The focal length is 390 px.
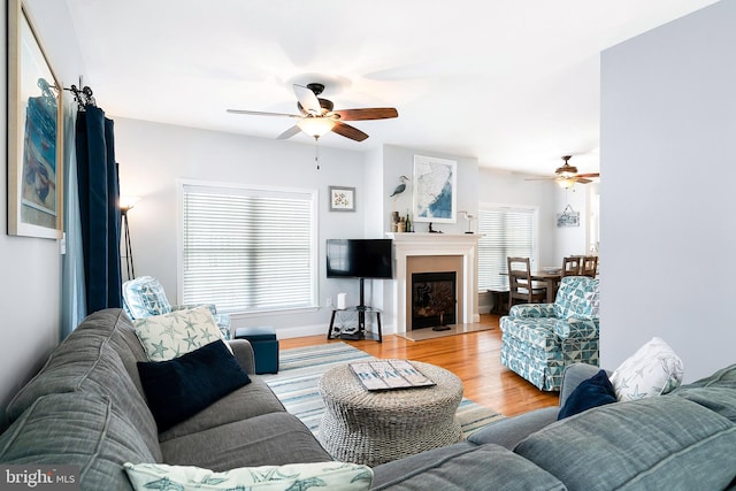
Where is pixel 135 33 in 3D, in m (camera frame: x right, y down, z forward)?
(-1.46, -1.33, 2.42)

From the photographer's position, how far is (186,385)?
5.72 feet

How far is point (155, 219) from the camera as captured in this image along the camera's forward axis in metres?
4.21

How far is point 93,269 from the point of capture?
6.79 feet

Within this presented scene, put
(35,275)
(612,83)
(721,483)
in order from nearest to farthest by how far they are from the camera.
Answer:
1. (721,483)
2. (35,275)
3. (612,83)

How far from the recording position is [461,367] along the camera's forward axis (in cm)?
384

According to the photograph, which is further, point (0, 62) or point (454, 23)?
point (454, 23)

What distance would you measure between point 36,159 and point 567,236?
768 cm

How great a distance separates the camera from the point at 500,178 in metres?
6.89

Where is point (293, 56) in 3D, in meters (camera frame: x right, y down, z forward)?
(-0.52, -1.33, 2.71)

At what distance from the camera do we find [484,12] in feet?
7.14

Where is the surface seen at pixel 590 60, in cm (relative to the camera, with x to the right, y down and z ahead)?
(159, -133, 276)

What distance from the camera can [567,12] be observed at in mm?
2168

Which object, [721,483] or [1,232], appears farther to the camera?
[1,232]

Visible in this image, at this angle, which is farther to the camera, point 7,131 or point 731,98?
point 731,98

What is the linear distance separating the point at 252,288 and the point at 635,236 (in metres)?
4.00

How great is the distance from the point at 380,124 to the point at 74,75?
2725 mm

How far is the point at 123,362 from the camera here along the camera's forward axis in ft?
4.92

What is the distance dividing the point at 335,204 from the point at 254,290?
5.06ft

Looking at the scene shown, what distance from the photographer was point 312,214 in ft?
16.8

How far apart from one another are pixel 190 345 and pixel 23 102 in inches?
51.5

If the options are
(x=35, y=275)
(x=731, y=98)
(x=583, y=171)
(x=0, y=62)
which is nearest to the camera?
(x=0, y=62)

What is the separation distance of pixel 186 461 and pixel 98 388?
0.49 m
